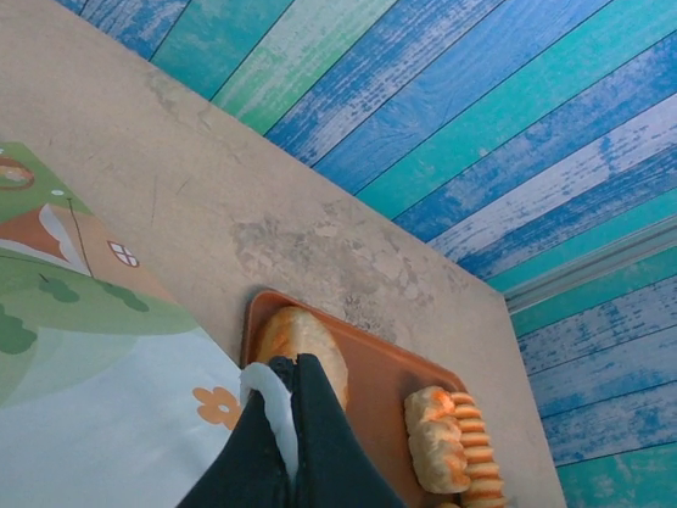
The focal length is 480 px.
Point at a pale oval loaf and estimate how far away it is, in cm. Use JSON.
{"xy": [294, 331], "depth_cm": 45.1}
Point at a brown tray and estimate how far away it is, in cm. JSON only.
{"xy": [386, 373], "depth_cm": 58.3}
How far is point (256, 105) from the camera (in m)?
0.668
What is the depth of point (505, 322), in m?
0.900
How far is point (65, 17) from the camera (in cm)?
53.7
